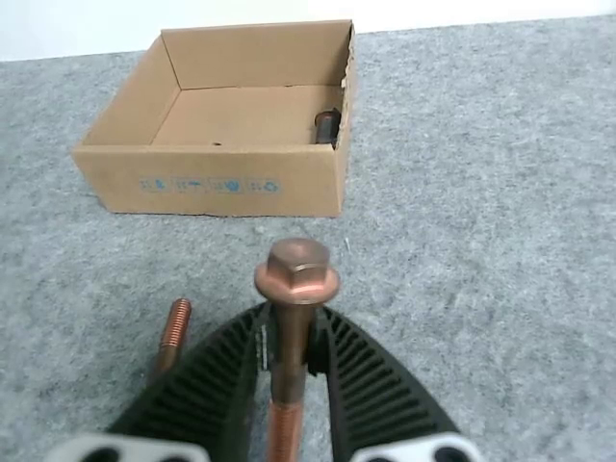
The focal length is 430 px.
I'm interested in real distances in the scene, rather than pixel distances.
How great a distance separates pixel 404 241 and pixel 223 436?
0.179 m

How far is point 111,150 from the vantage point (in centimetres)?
23.9

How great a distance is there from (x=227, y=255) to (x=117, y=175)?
0.079 metres

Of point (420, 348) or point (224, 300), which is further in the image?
point (224, 300)

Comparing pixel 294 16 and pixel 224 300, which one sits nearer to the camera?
pixel 224 300

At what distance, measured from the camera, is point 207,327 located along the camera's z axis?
219 mm

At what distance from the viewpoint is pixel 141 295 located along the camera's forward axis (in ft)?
0.776

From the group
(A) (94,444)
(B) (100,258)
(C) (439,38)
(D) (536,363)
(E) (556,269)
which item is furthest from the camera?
(C) (439,38)

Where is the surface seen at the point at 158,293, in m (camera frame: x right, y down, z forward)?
(-0.087, 0.034, 0.236)

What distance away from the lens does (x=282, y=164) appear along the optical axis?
0.759 ft

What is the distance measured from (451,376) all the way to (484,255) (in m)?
0.072

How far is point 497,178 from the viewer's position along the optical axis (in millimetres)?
268

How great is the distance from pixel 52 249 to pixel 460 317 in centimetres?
23.9

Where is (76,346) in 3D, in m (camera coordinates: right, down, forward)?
(-0.122, 0.058, 0.219)

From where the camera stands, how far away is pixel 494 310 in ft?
0.685

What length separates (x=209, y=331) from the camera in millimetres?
217

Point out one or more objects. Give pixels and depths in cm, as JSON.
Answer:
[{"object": "copper hex bolt", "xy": [295, 274], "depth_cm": 10.8}]

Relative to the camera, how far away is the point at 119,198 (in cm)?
26.8
